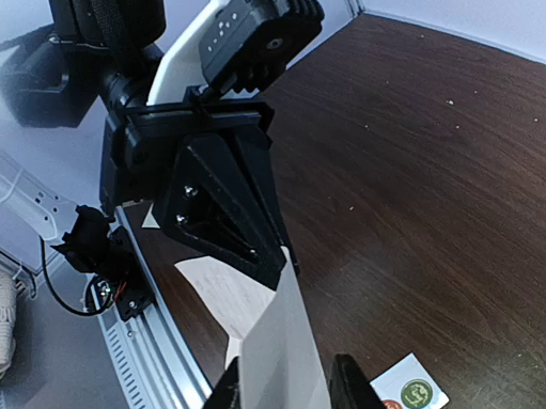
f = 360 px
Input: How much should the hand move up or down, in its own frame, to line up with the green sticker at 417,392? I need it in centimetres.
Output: 23.2 cm down.
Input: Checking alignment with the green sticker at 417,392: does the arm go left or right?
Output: Right.
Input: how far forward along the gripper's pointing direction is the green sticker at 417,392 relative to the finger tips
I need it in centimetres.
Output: About 13.1 cm.
